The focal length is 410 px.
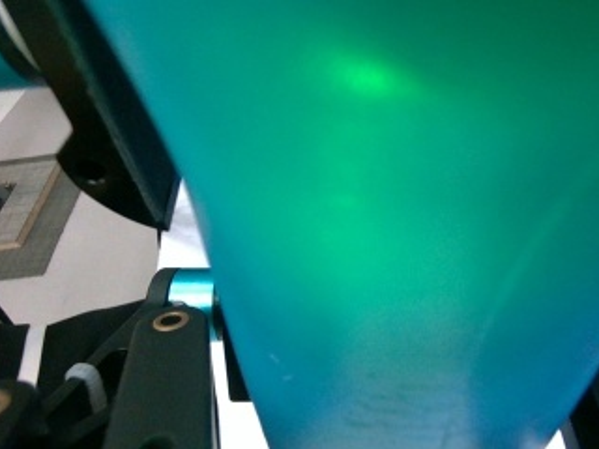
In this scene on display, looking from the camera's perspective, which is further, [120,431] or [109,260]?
[109,260]

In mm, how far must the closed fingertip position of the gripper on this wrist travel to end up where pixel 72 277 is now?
1217

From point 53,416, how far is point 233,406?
0.20 m

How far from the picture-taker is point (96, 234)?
1.25 metres

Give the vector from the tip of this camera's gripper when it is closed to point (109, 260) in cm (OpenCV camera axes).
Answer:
(-54.4, 9.6, 105.8)

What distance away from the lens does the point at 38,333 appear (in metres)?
0.38

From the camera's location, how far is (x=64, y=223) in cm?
130.2

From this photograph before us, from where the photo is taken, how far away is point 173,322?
7.9cm

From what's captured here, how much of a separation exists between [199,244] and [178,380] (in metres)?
0.29

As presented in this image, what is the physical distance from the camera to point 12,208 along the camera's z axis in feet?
4.44

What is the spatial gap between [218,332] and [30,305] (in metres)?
1.22

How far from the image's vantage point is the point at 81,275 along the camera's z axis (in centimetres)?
114.5

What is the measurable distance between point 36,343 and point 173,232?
0.15 meters

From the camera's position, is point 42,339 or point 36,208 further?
point 36,208

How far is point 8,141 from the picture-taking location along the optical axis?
5.497 ft

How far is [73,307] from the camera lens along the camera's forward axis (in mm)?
1071

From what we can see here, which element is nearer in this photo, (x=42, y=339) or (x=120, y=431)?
(x=120, y=431)

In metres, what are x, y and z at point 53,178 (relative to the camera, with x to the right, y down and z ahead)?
(-0.850, -0.159, 1.459)

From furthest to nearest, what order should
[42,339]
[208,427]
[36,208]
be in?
[36,208] → [42,339] → [208,427]

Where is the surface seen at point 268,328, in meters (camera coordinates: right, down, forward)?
(-0.004, 0.015, 0.058)

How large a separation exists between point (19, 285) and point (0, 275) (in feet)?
0.27

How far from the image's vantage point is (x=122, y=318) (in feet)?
1.24

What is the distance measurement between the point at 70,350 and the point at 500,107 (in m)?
0.41

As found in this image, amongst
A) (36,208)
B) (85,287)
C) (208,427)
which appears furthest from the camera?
(36,208)

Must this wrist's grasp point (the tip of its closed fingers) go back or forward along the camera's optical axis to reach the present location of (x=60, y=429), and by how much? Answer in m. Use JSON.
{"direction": "back", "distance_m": 0.045}

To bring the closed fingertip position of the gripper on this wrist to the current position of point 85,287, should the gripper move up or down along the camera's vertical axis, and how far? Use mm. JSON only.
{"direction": "down", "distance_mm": 161}

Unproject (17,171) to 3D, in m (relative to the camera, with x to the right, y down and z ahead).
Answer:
(-0.996, -0.189, 1.499)
